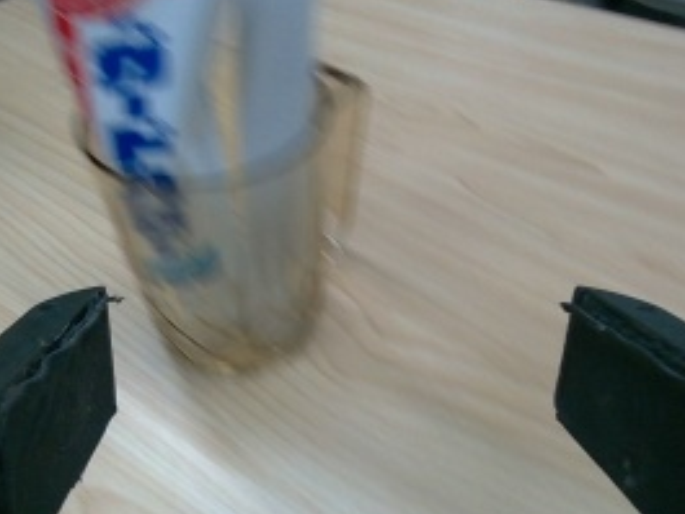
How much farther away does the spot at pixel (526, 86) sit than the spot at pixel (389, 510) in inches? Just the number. 7.3
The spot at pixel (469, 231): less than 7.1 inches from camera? nope
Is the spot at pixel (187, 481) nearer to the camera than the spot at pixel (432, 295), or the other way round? spot at pixel (187, 481)
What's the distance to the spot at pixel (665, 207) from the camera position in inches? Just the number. 11.6
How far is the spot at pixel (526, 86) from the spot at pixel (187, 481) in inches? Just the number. 12.2
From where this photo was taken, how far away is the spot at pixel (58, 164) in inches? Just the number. 12.1
